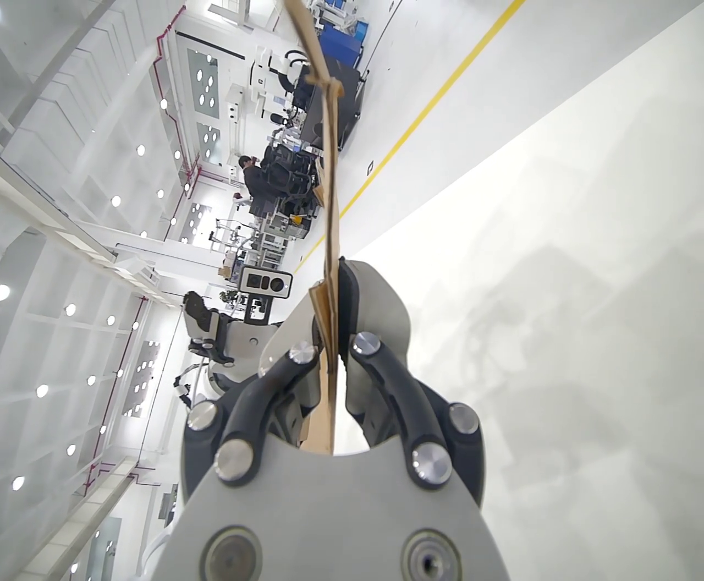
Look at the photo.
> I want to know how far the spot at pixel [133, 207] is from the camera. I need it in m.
Its depth is about 5.96 meters.
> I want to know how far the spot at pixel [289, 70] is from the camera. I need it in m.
Its depth is about 3.18 meters.
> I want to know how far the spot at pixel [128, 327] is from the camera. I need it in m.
Its depth is about 6.61 meters.
